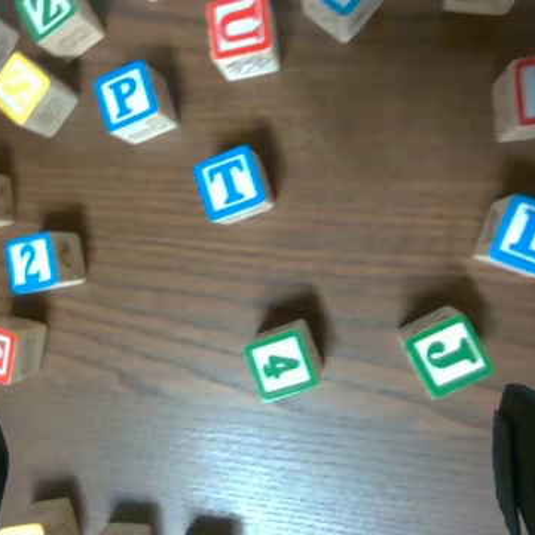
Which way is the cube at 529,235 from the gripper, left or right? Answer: right
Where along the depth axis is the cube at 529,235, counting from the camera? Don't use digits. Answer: eight inches
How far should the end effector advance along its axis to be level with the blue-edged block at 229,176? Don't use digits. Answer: six inches
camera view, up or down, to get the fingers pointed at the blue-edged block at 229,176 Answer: up
